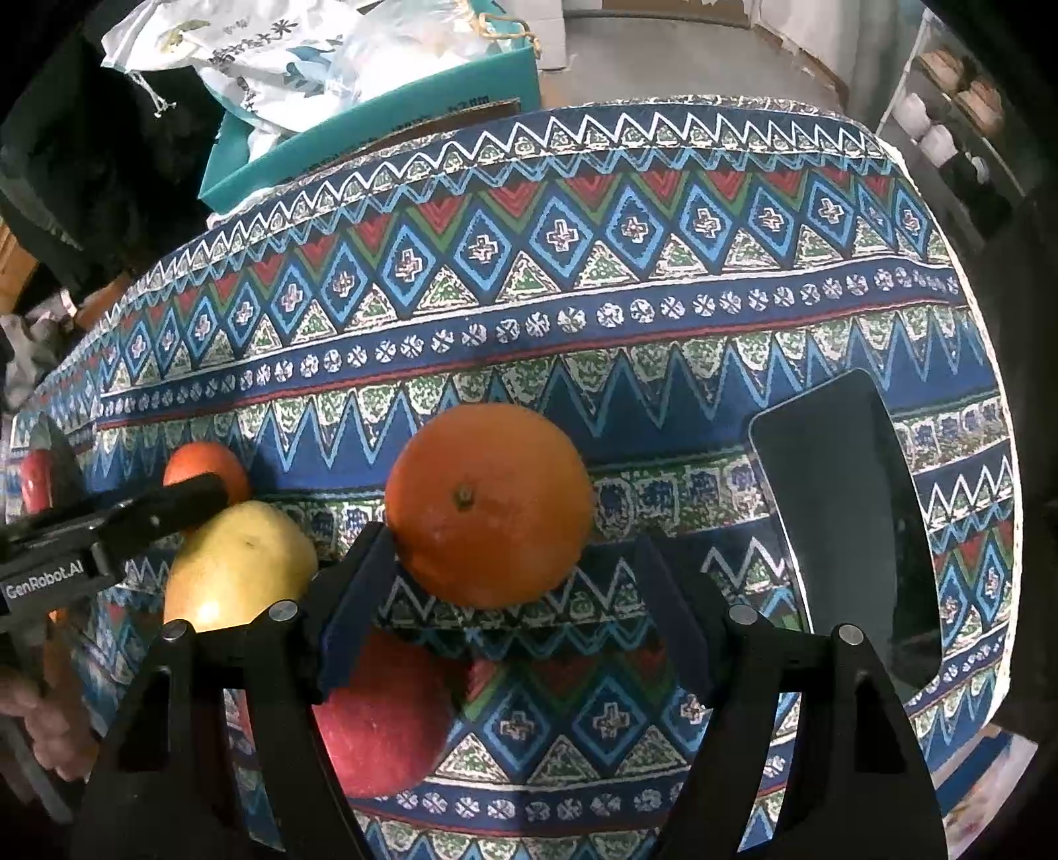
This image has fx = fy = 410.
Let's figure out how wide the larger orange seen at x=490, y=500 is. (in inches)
2.4

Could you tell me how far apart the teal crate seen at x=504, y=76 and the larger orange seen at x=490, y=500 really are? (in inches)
14.1

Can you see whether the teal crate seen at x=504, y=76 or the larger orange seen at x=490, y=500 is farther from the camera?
teal crate

